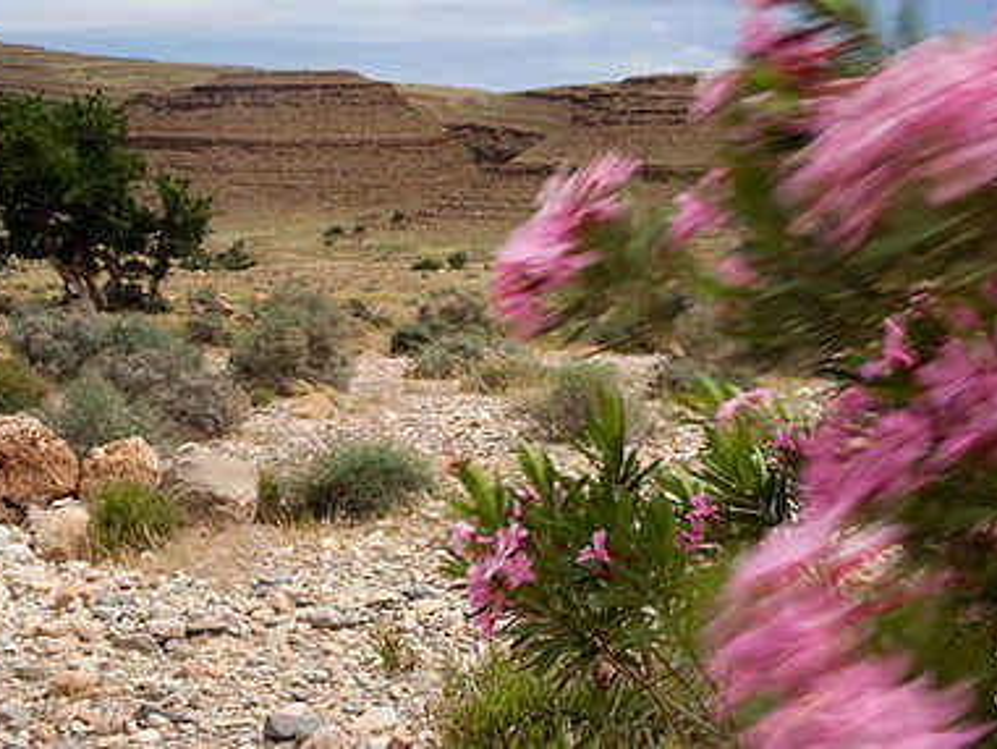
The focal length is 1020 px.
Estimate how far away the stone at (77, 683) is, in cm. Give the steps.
Edges: (48, 684), (99, 684)
Actual size: about 21.4 cm
Size in pixels = 99 - 48 = 51 px
Depth = focal length * actual size / size in pixels = 1020 * 21.4 / 51 = 428.0 cm
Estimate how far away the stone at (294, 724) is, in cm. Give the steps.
Edges: (262, 724), (327, 724)
Actual size: about 24.9 cm
Size in pixels = 327 - 262 = 65 px
Depth = focal length * actual size / size in pixels = 1020 * 24.9 / 65 = 390.7 cm
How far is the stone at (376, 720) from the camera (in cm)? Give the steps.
Edges: (354, 724), (399, 720)
Actual size: about 17.3 cm
Size in pixels = sqrt((399 - 354)^2 + (724 - 720)^2) = 45 px
Depth = focal length * actual size / size in pixels = 1020 * 17.3 / 45 = 392.1 cm
